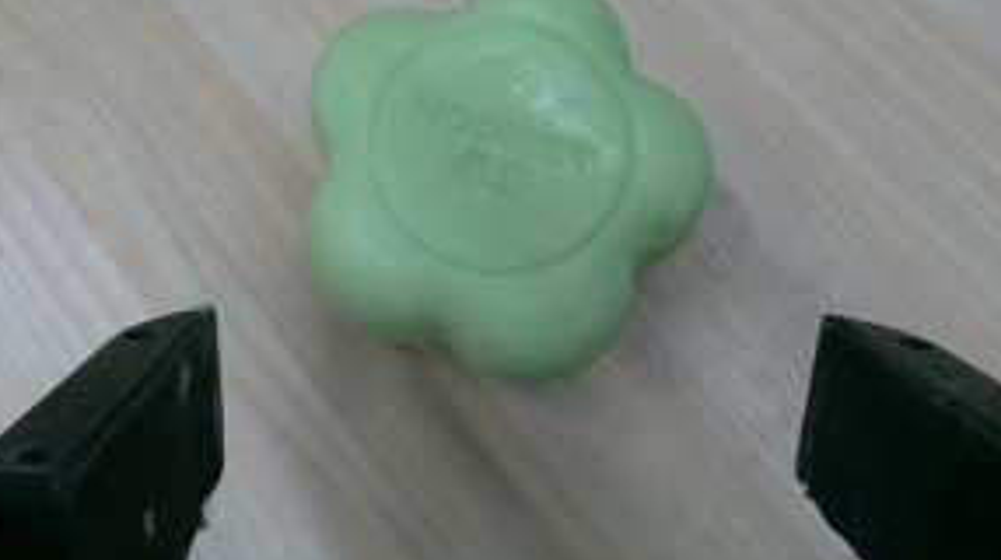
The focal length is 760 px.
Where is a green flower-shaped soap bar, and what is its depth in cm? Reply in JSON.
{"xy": [516, 183], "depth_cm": 11.1}
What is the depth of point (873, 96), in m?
0.15
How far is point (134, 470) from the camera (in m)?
0.07
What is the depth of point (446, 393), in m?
0.14
